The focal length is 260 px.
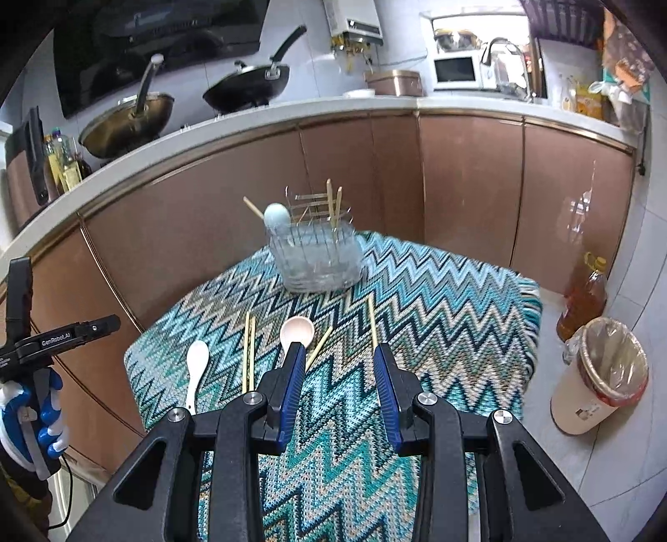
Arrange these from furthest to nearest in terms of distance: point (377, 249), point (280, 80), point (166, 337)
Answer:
point (280, 80) > point (377, 249) > point (166, 337)

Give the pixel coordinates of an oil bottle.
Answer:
(584, 298)

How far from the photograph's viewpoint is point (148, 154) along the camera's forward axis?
35.4cm

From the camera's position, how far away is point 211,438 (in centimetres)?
6.1

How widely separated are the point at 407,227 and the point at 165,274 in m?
0.934

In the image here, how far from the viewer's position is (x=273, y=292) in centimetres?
46.3

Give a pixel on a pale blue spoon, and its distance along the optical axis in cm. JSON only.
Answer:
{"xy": [277, 217], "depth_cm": 36.7}

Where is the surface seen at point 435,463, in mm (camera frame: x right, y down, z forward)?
(24, 45, 50)

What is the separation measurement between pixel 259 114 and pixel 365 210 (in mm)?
486

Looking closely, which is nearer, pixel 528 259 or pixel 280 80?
pixel 280 80

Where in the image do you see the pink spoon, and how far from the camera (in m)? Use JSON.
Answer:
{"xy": [297, 329], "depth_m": 0.350}

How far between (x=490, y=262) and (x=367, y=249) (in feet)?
2.521

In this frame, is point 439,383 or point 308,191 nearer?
point 439,383

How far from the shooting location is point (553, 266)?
2.484 feet

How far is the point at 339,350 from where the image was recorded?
1.089 feet

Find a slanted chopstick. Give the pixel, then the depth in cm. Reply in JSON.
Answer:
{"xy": [320, 343], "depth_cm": 34.1}

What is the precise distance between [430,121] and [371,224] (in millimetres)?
521

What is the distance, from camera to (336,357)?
321mm

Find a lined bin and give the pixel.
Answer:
(600,375)

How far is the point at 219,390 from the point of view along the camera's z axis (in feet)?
0.973

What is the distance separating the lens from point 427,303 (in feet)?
1.226

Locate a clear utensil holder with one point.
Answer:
[317,261]

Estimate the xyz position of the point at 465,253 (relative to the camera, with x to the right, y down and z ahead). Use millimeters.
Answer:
(583, -140, 1085)
